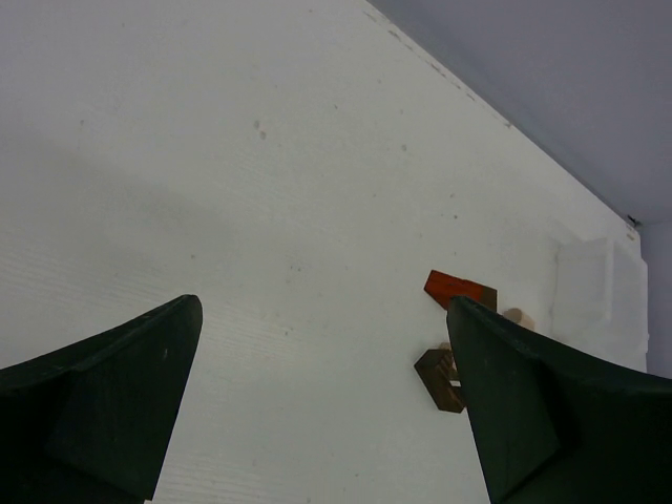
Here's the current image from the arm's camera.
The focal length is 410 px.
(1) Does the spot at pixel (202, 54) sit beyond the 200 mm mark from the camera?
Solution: Yep
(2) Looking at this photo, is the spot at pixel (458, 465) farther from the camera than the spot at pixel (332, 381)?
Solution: Yep
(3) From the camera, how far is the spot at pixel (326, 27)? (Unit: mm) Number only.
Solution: 454
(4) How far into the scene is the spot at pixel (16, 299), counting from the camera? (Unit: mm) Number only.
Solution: 256
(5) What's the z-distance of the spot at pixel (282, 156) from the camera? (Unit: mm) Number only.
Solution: 389
